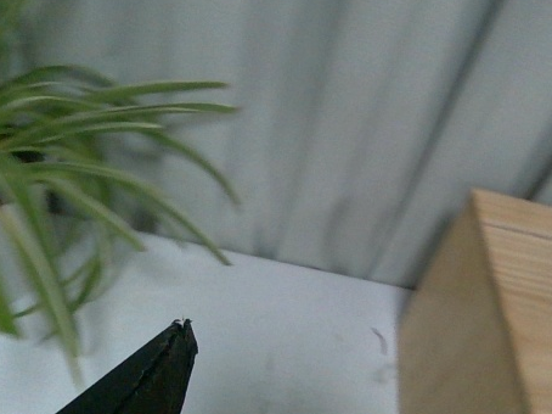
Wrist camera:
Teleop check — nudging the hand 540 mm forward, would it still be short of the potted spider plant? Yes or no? No.
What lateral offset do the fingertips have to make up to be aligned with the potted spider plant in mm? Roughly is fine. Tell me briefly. Measured left/right from the fingertips, the potted spider plant sits 263 mm left.
